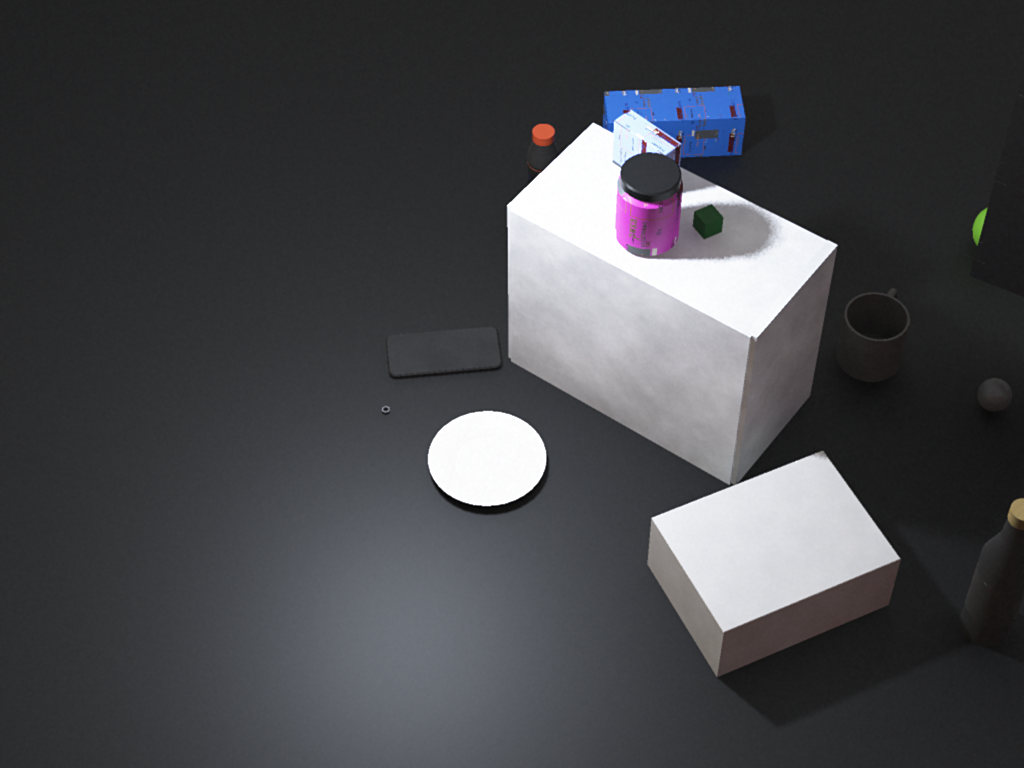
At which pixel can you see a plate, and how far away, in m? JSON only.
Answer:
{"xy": [487, 458], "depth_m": 2.440}

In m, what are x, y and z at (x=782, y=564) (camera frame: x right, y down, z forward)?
(0.308, 0.206, 2.226)

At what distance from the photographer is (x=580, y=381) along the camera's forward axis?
247.5 centimetres

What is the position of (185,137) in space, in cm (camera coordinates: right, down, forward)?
(-47.0, -35.5, 281.4)

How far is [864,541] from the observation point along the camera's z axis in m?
2.246

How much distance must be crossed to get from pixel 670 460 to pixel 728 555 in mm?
236

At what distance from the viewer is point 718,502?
7.486 feet

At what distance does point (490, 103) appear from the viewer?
285.7 cm

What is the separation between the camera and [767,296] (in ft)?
7.347

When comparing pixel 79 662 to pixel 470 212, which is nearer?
pixel 79 662

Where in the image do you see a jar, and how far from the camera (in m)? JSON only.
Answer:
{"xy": [648, 204], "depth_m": 2.211}

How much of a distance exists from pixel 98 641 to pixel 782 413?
87.6cm

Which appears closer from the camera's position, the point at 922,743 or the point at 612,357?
the point at 922,743

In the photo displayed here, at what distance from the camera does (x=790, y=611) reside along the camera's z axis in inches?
86.78

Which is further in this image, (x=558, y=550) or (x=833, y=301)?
(x=833, y=301)

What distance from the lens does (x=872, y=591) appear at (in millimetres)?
2260

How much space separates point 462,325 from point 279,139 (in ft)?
1.462

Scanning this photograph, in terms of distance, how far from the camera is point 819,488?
2.294 meters

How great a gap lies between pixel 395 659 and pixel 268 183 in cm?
80.5
